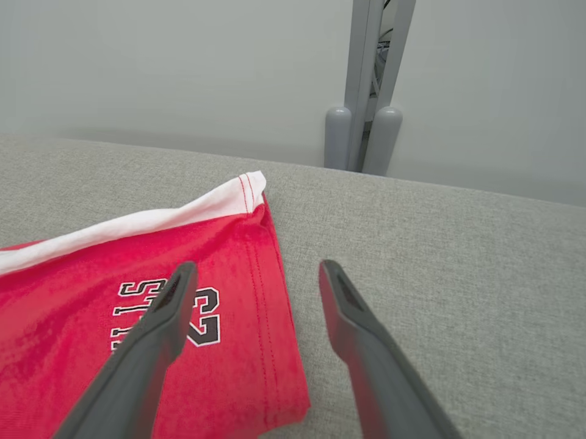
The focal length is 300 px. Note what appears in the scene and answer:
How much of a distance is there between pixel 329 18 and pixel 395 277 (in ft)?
1.097

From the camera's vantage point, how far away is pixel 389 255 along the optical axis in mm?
194

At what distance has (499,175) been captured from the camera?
51.5cm

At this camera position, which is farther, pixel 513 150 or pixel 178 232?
pixel 513 150

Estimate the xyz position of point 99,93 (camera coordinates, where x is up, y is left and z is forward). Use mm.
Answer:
(237, 360, 535)

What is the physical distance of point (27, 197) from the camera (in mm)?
235

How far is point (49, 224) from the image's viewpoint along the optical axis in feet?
0.698

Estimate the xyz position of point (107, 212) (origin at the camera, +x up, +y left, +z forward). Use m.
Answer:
(0.006, 0.145, 0.219)

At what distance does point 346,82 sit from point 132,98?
0.374 meters

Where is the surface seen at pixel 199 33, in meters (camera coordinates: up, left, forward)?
(0.255, 0.128, 0.415)

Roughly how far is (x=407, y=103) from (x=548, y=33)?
0.508ft

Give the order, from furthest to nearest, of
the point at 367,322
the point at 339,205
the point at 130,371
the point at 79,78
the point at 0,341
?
1. the point at 79,78
2. the point at 339,205
3. the point at 0,341
4. the point at 367,322
5. the point at 130,371

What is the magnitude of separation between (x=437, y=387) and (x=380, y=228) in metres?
0.099

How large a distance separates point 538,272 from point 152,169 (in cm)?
28.6

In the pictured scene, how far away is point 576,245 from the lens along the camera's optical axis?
7.91 inches

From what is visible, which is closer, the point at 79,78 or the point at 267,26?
the point at 267,26

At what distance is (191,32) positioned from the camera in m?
0.416

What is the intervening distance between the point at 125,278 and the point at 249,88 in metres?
0.384

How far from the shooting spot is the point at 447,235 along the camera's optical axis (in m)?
0.205

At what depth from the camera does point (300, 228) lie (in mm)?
208

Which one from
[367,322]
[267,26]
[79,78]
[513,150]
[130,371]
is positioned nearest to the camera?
[130,371]

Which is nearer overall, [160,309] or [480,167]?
[160,309]

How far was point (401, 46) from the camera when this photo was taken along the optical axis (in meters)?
0.395
